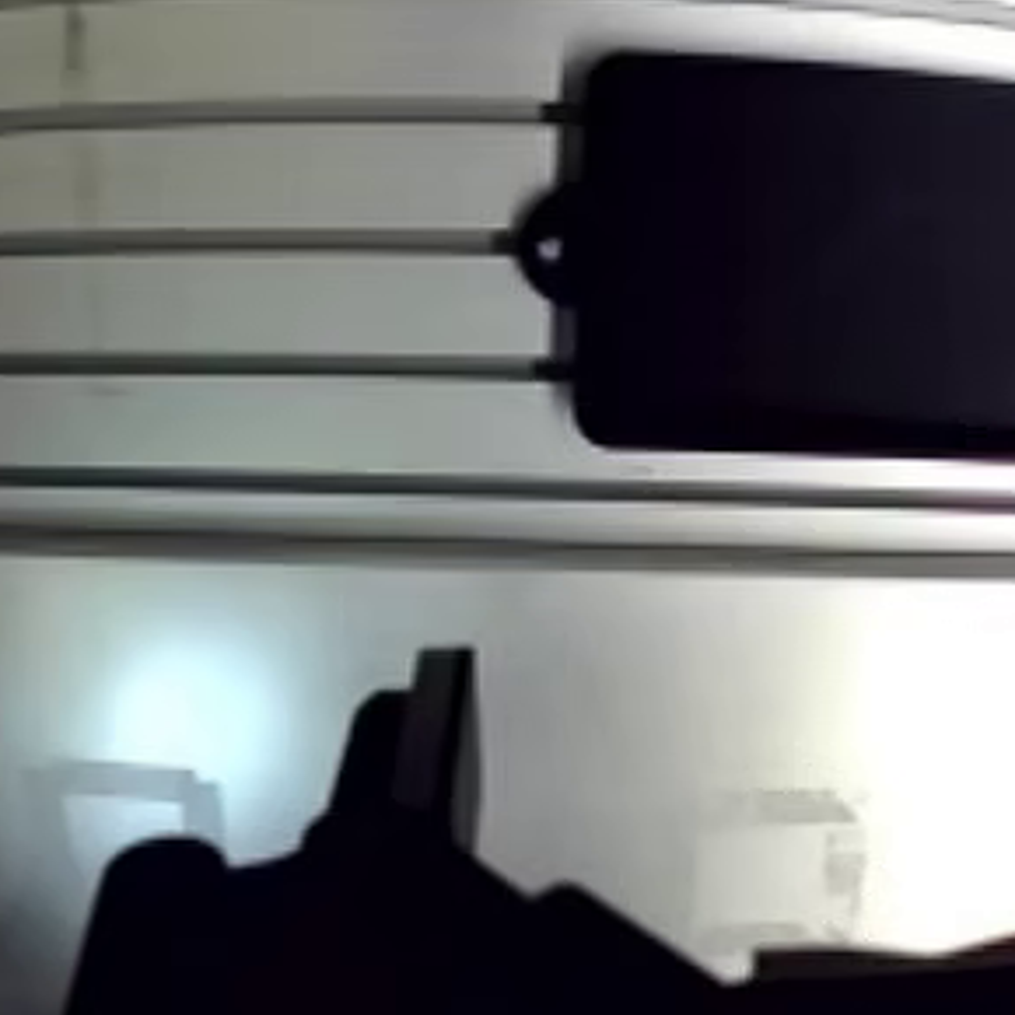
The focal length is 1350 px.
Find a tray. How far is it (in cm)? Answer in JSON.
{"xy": [841, 246], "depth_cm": 49.5}
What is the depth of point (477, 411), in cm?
52.9
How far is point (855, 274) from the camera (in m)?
0.499
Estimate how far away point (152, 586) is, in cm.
54.4
